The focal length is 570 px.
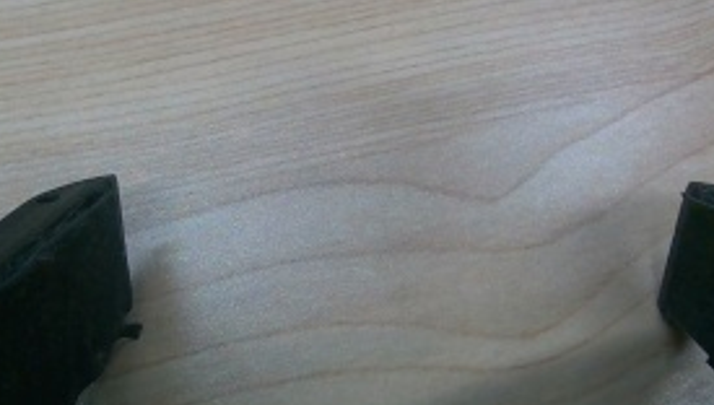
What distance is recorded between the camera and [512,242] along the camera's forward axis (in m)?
0.141

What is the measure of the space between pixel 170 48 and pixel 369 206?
7.0cm

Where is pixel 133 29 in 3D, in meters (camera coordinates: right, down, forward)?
(-0.061, -0.047, 0.152)

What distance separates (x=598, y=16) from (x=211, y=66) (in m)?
0.113

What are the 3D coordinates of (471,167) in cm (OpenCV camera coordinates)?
(2.9, -0.9, 14.7)

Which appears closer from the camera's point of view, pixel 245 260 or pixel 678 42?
pixel 245 260

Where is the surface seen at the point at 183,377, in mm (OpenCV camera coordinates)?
(-39, 39, 126)

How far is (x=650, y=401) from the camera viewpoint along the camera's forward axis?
0.435 ft

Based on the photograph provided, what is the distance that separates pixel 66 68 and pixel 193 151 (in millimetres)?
43

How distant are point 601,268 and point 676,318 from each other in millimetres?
34

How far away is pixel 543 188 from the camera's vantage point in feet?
0.481

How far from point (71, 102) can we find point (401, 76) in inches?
3.43

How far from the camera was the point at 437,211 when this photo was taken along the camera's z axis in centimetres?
14.2

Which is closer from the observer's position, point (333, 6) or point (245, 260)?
point (245, 260)

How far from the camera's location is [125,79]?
0.147 m

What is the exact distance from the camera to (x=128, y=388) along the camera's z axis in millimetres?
124

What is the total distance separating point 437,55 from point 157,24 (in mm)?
78

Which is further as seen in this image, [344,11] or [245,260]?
[344,11]

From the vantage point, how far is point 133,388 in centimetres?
12.5

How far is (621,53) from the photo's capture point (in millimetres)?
162

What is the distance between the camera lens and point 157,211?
137 millimetres
